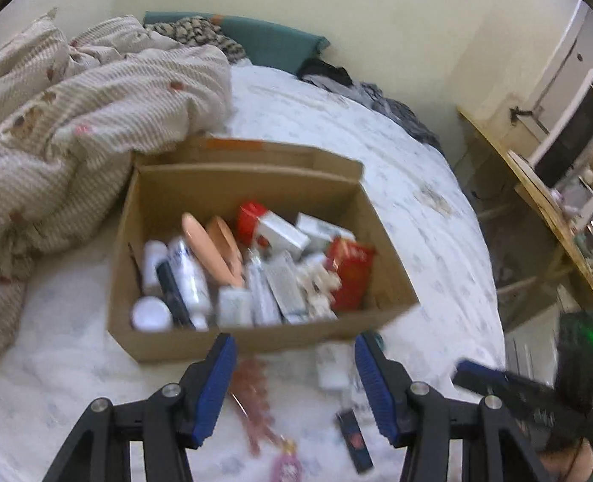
The vector from the small pink bottle at [285, 471] to the black lighter at [354, 440] has a length of 0.08 m.
Seen from the camera, the small pink bottle at [285, 471] lies at a depth of 0.18 m.
The open cardboard box at [251, 335] lies at roughly 0.19 m from the camera.
Relative to the camera, the black lighter at [354, 440] sits at a depth of 0.21 m.
In camera coordinates, the surface at [503, 233] has a depth of 1.13 m.
In this image, the depth of the surface at [177, 213] is roughly 0.30 m.
From the camera's viewpoint, the farther of the surface at [409, 429] and the surface at [403, 76] is the surface at [403, 76].
From the lens, the surface at [154, 343] is about 0.17 m away.
